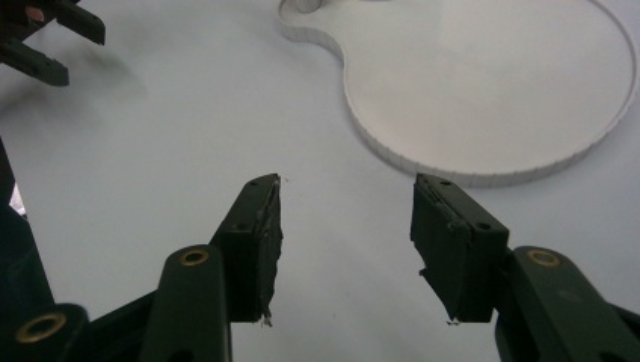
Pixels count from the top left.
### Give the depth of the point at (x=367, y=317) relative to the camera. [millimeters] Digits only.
174

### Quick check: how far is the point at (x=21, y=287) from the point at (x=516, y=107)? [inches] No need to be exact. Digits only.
19

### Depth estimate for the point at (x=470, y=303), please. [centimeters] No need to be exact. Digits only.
7

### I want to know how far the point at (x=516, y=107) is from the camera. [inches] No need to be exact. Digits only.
7

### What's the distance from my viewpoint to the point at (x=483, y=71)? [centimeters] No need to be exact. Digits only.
21

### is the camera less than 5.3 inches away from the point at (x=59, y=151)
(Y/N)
N.

